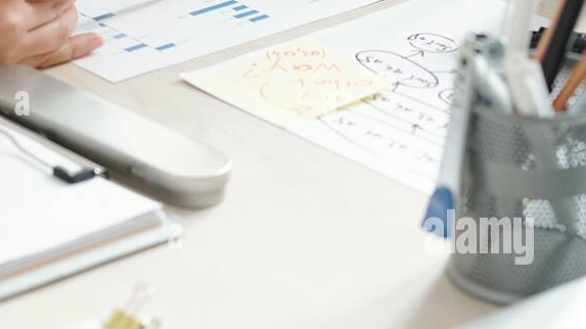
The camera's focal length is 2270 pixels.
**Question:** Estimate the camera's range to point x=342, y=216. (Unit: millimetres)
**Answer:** Roughly 991 mm.

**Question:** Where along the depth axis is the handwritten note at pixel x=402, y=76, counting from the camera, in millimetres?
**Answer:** Roughly 1104 mm.

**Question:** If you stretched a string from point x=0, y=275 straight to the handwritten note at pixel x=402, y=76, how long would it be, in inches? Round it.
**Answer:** Roughly 10 in.

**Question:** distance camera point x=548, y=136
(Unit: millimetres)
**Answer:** Roughly 907 mm.

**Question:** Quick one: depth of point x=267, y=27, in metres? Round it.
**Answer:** Roughly 1.15 m.

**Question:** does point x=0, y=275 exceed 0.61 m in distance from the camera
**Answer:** Yep.

